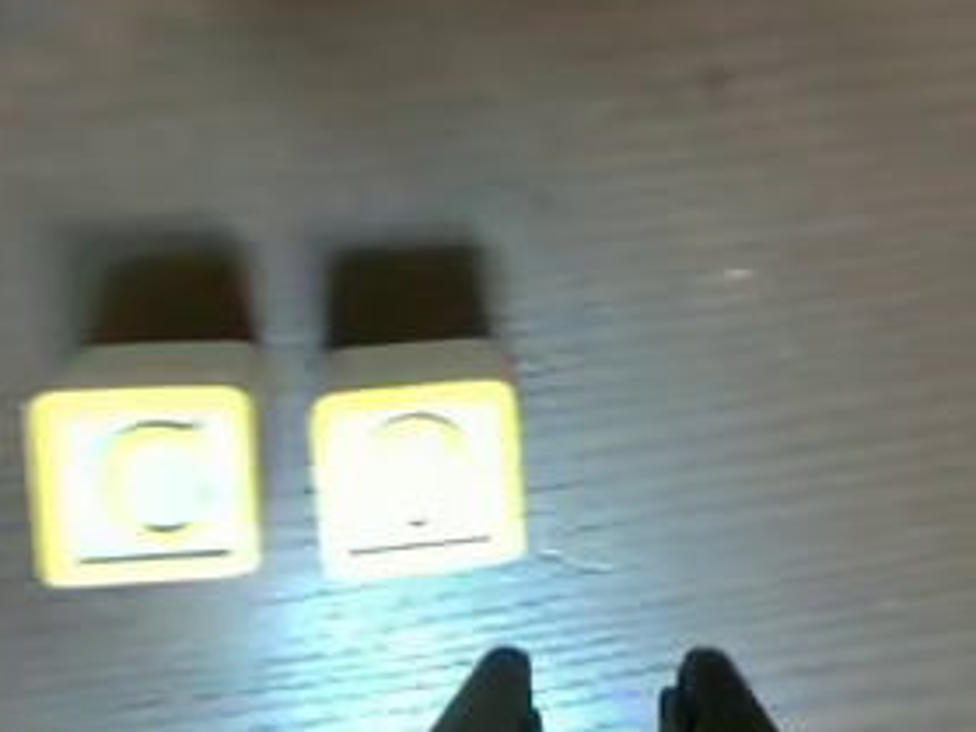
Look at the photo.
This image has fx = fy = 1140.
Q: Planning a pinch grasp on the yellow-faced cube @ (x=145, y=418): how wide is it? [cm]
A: 3.2
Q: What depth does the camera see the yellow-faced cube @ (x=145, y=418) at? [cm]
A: 16.5
